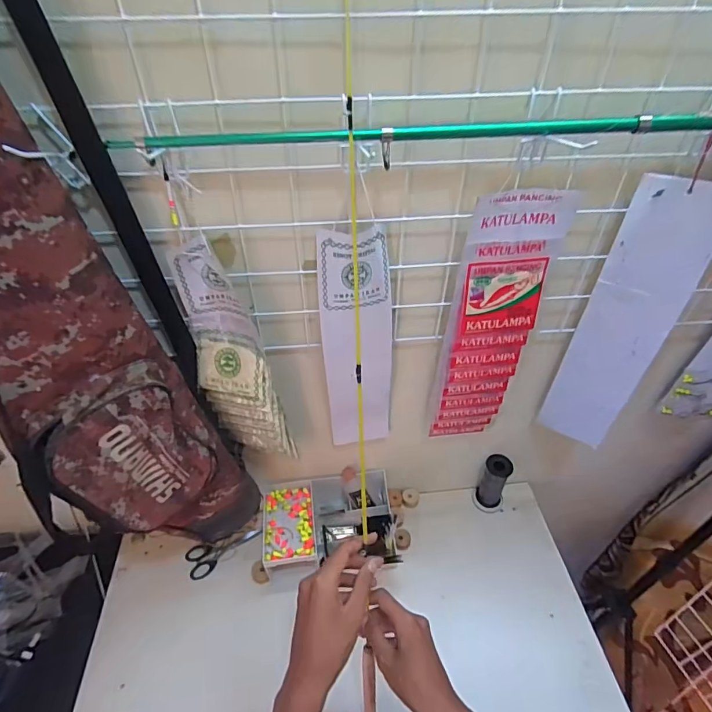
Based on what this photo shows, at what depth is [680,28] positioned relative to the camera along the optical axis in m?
0.383

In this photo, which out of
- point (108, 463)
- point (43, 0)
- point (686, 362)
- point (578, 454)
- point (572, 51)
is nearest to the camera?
point (43, 0)

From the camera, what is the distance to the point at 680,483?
881 millimetres

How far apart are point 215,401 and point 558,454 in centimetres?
72.4

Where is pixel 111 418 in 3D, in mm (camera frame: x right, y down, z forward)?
(-259, 66, 460)

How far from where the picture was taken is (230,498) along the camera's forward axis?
2.211ft

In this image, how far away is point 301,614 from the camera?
44.4 centimetres

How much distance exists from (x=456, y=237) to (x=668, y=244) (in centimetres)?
23.4

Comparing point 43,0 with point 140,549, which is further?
point 140,549

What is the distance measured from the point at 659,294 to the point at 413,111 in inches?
14.18

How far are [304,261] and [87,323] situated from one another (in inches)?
9.16

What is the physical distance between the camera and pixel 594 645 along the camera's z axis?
69.0 cm

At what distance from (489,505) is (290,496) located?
395 mm

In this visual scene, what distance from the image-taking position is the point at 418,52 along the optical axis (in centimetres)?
38.6

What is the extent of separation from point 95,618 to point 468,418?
70.5cm

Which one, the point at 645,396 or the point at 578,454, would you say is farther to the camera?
the point at 578,454

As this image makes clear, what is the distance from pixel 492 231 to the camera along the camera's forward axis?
1.598 feet

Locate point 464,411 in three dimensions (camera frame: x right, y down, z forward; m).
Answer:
(0.172, 0.088, 0.690)

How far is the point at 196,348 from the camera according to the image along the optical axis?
1.821 ft

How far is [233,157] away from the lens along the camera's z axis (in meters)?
0.426

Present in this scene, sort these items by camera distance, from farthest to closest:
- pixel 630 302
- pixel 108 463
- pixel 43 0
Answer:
pixel 630 302 → pixel 108 463 → pixel 43 0

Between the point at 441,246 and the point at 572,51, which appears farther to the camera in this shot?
the point at 441,246

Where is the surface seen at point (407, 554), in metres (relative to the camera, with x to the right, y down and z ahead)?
(0.096, 0.366, 0.803)
